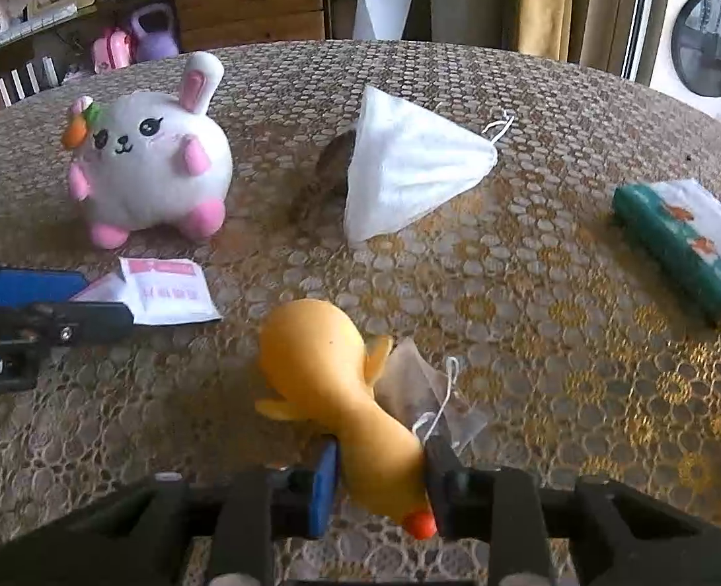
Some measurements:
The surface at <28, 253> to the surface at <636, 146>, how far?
517 millimeters
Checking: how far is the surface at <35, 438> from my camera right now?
198 millimeters
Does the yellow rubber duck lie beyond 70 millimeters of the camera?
yes
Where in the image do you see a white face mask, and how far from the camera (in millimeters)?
<409, 172>, 273 millimeters
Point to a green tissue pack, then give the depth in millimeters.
<696, 248>, 244 millimeters
